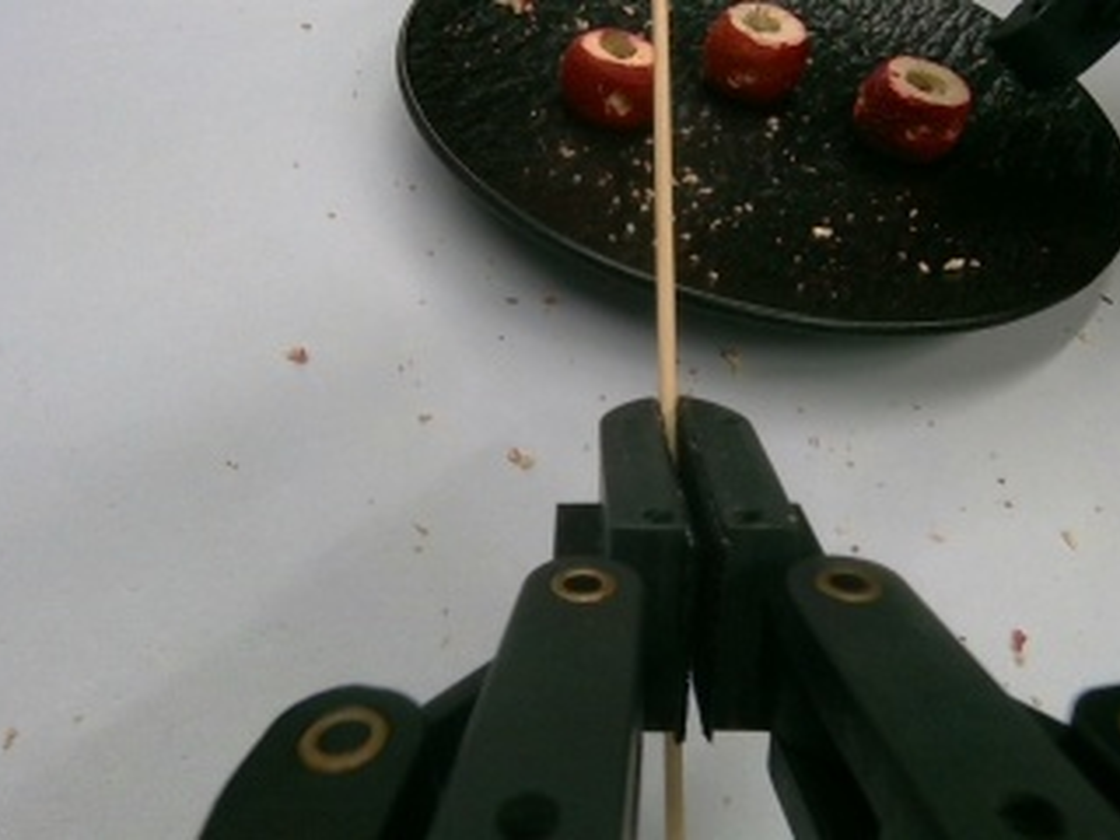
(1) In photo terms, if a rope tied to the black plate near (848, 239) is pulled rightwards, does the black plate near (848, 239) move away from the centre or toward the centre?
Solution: away from the centre
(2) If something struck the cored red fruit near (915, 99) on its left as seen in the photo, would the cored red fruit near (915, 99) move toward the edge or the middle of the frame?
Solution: the edge
